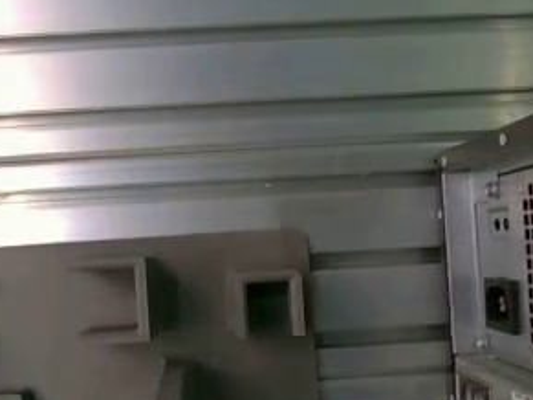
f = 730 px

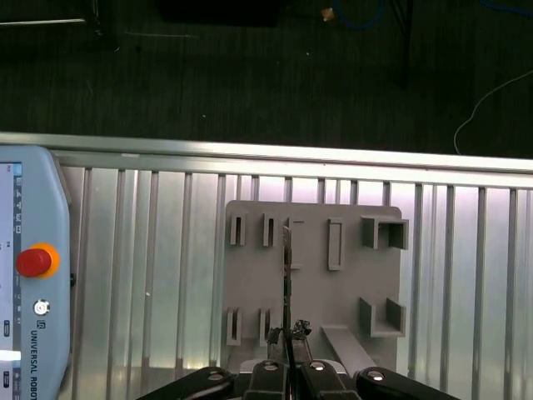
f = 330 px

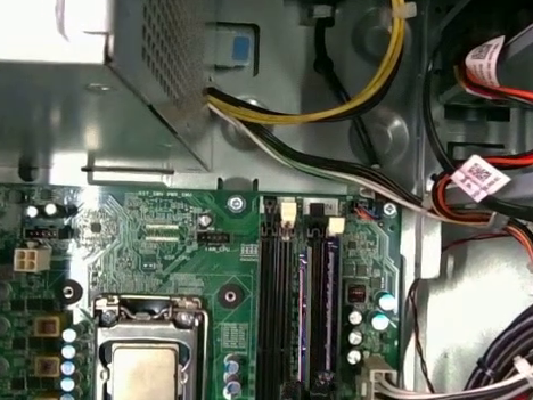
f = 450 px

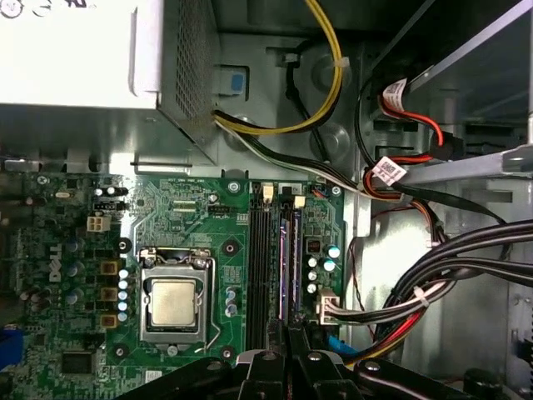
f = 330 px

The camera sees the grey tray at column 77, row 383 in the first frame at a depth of 34.9 cm.
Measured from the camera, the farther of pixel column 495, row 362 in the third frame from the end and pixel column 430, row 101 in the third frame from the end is pixel column 430, row 101 in the third frame from the end.
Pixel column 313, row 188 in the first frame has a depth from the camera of 37.4 cm.
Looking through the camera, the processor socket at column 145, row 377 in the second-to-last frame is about 20.2 cm away.
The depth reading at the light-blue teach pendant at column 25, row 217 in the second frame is 34.6 cm.
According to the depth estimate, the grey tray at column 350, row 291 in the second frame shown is 38.6 cm from the camera.
